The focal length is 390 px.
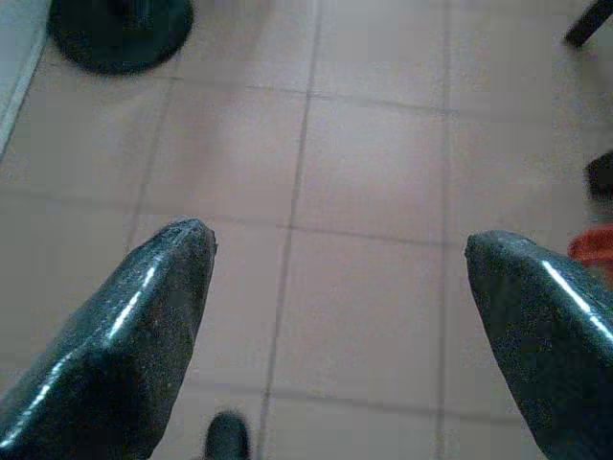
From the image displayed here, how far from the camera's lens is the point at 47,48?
2.801 ft

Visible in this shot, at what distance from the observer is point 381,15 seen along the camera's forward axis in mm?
912

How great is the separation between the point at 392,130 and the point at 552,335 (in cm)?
80.3

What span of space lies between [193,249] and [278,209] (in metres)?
0.68

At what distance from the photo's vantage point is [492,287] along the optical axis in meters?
0.09

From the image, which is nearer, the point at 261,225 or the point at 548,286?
the point at 548,286

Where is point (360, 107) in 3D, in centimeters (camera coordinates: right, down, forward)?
(11.5, -25.3, 83.8)

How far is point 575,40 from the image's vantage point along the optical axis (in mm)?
904

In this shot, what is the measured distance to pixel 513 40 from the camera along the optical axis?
912 mm

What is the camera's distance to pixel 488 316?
3.52 inches

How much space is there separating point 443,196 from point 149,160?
602 millimetres

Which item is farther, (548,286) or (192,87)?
(192,87)

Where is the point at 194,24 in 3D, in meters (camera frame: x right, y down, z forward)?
(-0.254, -0.458, 0.885)

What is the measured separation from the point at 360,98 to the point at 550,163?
0.43m

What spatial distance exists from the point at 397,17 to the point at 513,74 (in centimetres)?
29.7

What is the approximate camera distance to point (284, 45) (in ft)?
2.88

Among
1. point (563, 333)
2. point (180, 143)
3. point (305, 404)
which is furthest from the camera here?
point (180, 143)

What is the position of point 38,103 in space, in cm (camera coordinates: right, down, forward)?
(-56.6, -25.8, 82.4)

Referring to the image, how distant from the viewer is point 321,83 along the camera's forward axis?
853mm

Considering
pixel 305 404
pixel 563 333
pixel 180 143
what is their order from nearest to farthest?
1. pixel 563 333
2. pixel 305 404
3. pixel 180 143

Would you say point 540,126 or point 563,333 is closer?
point 563,333

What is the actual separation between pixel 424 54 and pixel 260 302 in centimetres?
66.1

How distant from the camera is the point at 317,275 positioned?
0.72 meters
